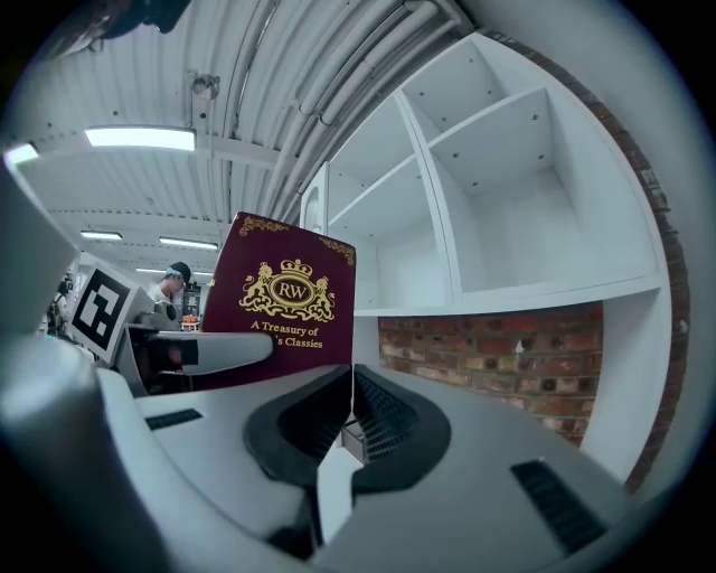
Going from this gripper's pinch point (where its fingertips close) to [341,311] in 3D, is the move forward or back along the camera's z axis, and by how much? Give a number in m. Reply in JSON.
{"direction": "forward", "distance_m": 0.091}

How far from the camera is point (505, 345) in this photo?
14.50 inches

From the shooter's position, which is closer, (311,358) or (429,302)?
(311,358)

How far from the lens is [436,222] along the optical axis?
0.262 meters

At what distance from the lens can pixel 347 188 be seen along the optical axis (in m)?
0.683

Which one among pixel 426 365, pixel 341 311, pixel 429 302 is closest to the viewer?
pixel 341 311

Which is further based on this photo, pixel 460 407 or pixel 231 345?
pixel 231 345

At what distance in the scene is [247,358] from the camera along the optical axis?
4.68 inches

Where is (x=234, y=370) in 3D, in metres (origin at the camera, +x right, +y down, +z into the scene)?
(-0.109, 0.077, 0.120)

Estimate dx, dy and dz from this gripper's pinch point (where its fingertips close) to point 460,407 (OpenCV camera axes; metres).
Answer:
(0.050, 0.000, -0.051)

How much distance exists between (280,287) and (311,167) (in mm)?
1625

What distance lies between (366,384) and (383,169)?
810 millimetres

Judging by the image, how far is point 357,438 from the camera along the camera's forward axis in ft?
1.429

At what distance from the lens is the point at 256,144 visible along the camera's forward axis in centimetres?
130.4

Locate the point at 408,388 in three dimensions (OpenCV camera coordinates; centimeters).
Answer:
(2.6, 5.3, 7.6)

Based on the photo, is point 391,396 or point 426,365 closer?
point 391,396

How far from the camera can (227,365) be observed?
10.8 cm

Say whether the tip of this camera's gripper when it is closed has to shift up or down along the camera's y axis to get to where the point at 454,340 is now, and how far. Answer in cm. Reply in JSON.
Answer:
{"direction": "down", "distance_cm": 13.4}

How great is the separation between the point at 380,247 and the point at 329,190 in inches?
12.40

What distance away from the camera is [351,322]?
0.662ft

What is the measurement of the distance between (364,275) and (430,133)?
502 millimetres

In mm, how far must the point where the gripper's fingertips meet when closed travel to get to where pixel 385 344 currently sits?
682

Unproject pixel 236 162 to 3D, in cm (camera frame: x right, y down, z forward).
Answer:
(-141.5, -141.4, 147.7)

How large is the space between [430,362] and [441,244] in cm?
47.7

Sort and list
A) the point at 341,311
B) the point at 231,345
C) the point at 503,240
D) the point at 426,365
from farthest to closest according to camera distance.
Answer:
the point at 426,365 → the point at 503,240 → the point at 341,311 → the point at 231,345

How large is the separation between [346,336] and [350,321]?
0.73 inches

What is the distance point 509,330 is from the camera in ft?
1.195
